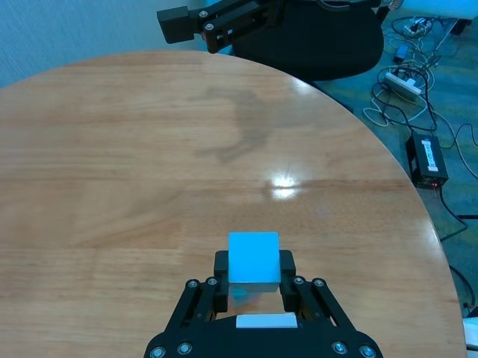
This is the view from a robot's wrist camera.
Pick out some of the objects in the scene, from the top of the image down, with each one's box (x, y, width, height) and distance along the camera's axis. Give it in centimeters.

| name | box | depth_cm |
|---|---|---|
| black chair | [232, 0, 156, 84] | 96.4 |
| black power adapter | [394, 45, 15, 19] | 169.7 |
| white power strip | [385, 72, 36, 29] | 146.2 |
| black power adapter | [406, 132, 42, 57] | 116.9 |

